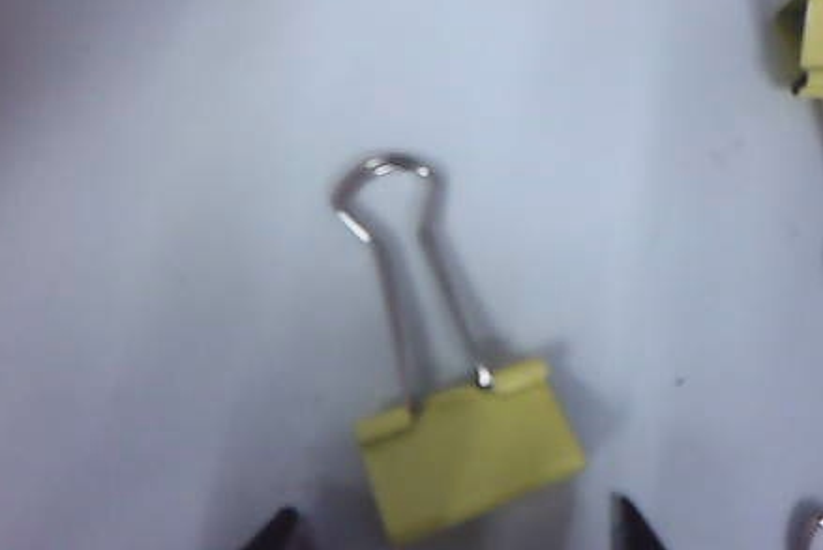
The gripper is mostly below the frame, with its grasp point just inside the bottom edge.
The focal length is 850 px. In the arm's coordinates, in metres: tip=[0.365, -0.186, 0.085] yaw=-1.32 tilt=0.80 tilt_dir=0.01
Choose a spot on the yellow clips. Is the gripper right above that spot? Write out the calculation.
Yellow clips: pixel (471, 445)
Going straight down, the gripper lands at: (453, 531)
Offset right in the picture ≈ 0.002 m
Offset up in the picture ≈ 0.010 m
Picture right, in the arm's axes = (cos(yaw), sin(yaw)) = (cos(-1.32), sin(-1.32)) = (0.248, -0.969)
Picture up, in the arm's axes = (-sin(yaw), cos(yaw)) = (0.969, 0.248)
Move = offset right * picture right + offset up * picture up = 0.002 * (0.248, -0.969) + 0.010 * (0.969, 0.248) = (0.010, 0.001) m
Target = tip + move = (0.365, -0.186) + (0.010, 0.001) = (0.375, -0.185) m
Distance to move = sqrt(0.010^2 + 0.001^2) = 0.010 m
Lined up (within 0.02 m)? 0.010 < 0.02, so yes
